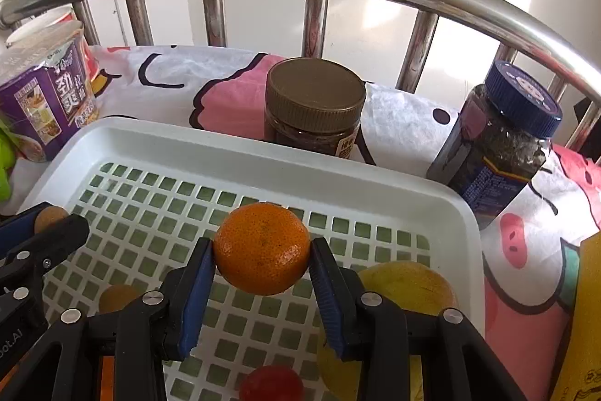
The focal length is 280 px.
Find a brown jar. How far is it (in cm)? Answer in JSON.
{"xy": [313, 107], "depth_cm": 16.5}
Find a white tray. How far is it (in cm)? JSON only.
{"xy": [352, 167], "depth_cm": 17.3}
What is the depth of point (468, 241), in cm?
13.9
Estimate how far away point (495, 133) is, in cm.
12.5
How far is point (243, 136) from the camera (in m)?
0.246
